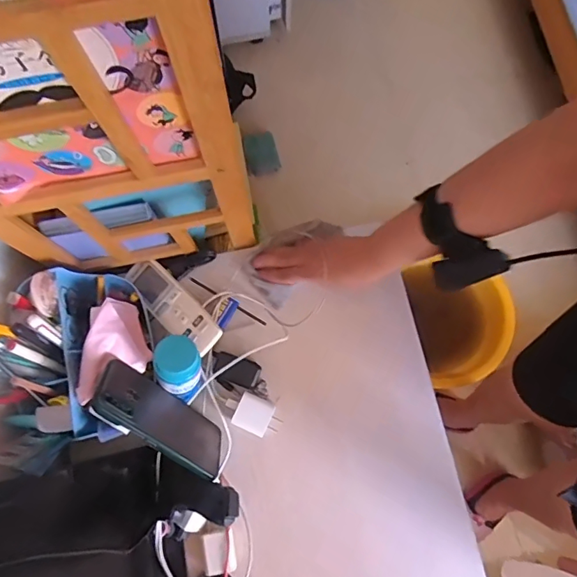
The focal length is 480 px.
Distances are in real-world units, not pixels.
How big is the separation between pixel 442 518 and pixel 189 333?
0.37 m

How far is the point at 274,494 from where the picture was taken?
569 mm

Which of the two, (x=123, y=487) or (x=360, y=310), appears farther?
(x=360, y=310)

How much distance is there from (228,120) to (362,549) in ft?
1.61

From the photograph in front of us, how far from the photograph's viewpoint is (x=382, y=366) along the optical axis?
605mm

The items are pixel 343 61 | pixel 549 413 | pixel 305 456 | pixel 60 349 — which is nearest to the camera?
pixel 60 349

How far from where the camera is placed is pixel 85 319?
0.56 metres

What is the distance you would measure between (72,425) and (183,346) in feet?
0.45

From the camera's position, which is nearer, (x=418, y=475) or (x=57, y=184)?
(x=57, y=184)

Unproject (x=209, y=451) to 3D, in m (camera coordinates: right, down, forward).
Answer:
(-0.090, 0.185, 0.548)

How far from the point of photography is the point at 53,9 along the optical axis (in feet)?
0.81

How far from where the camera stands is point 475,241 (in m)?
0.46

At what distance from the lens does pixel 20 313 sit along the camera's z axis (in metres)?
0.53

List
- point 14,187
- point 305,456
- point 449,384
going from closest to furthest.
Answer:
point 14,187
point 305,456
point 449,384

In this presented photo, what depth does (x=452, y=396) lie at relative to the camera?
1205 millimetres

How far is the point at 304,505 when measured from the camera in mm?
568

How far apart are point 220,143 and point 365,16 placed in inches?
64.58

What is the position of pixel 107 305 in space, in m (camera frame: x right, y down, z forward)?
(-0.205, 0.019, 0.546)

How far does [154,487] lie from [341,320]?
0.30m

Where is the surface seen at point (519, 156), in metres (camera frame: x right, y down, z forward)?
(0.181, -0.103, 0.377)

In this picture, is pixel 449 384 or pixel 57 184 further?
pixel 449 384

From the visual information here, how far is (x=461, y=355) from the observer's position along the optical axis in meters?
1.20

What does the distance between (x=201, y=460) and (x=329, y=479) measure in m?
0.16
